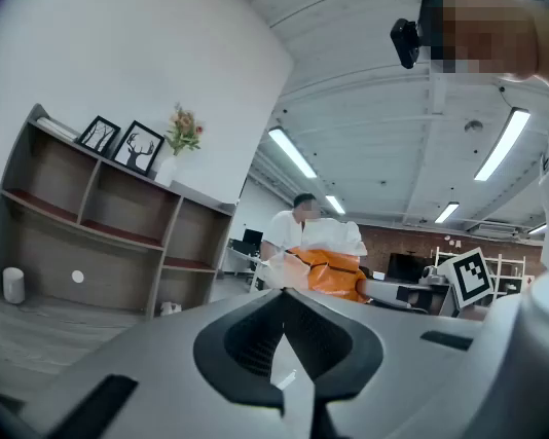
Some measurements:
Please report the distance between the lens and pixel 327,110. 167.0 cm.
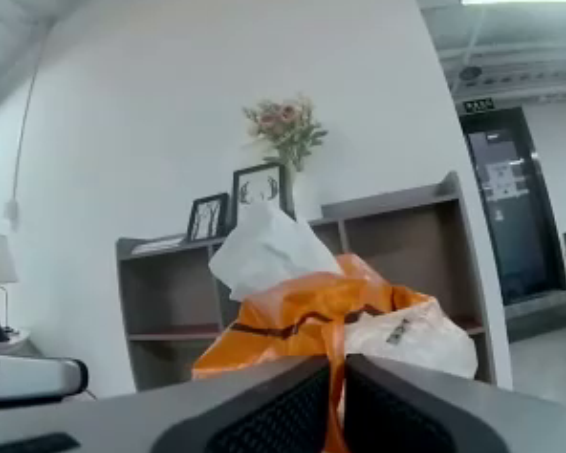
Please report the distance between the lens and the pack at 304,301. 12.7 cm.
